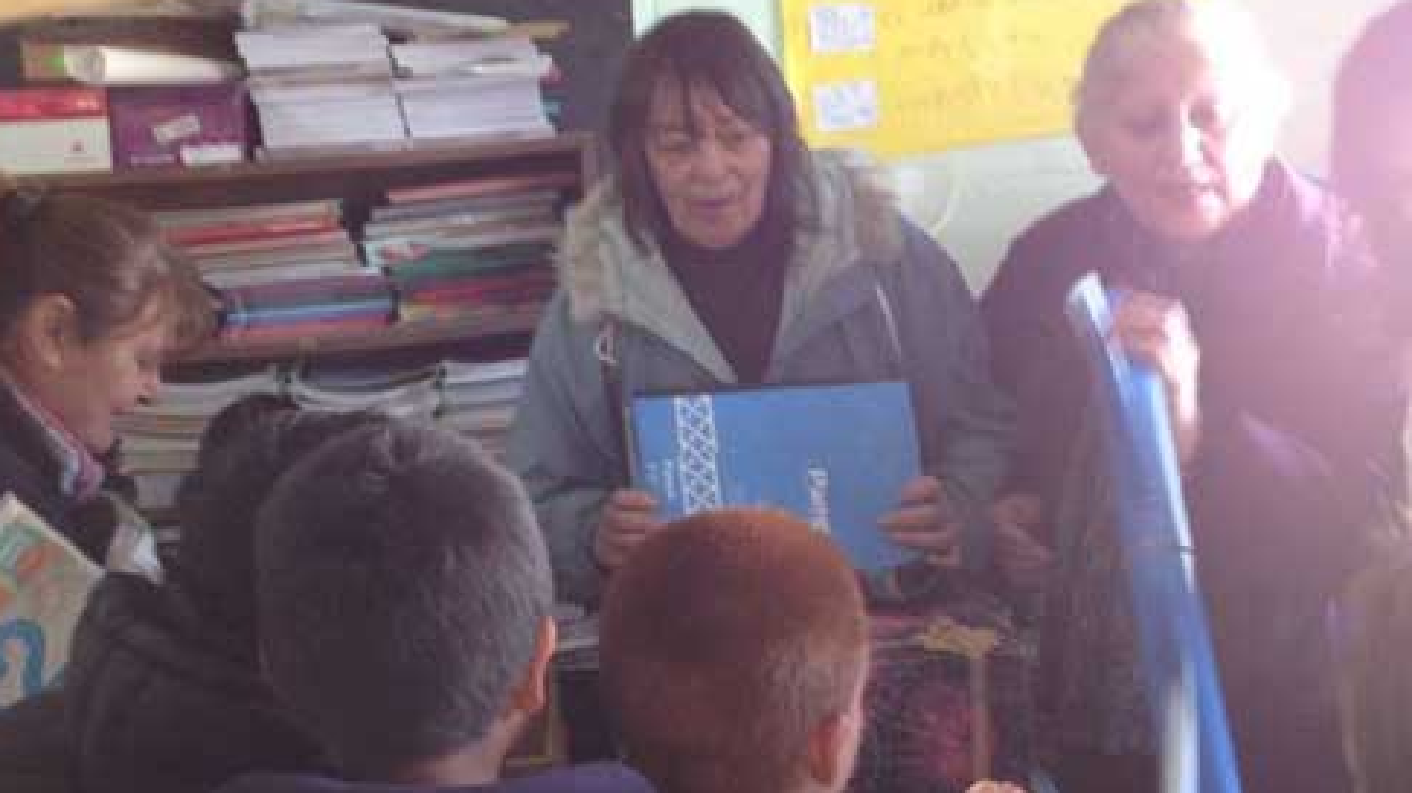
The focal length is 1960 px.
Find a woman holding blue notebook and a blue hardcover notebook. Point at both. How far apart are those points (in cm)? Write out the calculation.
Woman holding blue notebook: pixel (742, 303), depth ≈ 234.3 cm
Blue hardcover notebook: pixel (785, 457), depth ≈ 217.6 cm
Gap across the image ≈ 17.6 cm
Depth gap = 234.3 - 217.6 = 16.7 cm
Distance = √(gap across the image² + depth gap²) = √(17.6² + 16.7²) = 24.3 cm
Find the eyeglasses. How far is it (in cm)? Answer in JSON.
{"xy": [695, 140], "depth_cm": 229.8}
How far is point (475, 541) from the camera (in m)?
1.345
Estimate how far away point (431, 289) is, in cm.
295.4
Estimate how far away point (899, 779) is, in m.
2.010
